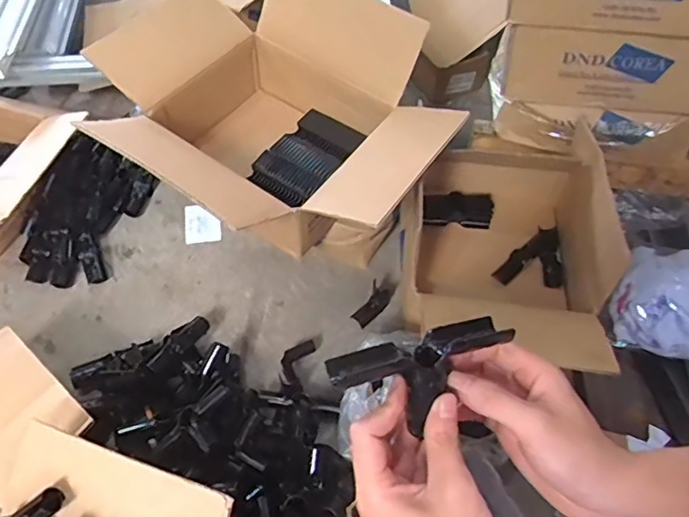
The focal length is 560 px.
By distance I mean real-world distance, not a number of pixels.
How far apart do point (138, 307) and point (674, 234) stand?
95.8 cm

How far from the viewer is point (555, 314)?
0.827 m

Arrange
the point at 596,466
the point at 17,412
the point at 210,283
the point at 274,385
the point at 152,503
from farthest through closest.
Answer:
the point at 210,283 → the point at 274,385 → the point at 17,412 → the point at 152,503 → the point at 596,466

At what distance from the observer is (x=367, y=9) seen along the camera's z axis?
874mm

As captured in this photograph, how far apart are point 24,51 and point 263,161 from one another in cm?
63.9

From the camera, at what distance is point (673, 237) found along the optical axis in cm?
99.6

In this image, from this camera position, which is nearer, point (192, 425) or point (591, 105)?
point (192, 425)

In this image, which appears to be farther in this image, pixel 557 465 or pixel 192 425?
pixel 192 425

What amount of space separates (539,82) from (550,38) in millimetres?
79

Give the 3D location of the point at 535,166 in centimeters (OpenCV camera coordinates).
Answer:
(34.7, -16.7, 101.9)

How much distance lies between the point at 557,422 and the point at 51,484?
0.569 m

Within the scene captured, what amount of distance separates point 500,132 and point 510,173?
83 mm

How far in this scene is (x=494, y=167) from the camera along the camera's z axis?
1057mm

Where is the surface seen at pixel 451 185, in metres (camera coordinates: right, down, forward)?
(0.211, -0.145, 1.111)

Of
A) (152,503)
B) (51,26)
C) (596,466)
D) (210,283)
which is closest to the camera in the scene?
(596,466)

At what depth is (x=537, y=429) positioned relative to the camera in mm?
364

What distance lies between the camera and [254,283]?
1.028m

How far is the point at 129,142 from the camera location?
0.744 meters

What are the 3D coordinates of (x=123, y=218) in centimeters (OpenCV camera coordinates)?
(-43.3, -7.8, 110.0)

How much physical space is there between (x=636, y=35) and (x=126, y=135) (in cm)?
72.1

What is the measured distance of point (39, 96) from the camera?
1.306 metres

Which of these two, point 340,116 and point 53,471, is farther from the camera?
point 340,116

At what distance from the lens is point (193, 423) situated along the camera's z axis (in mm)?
778
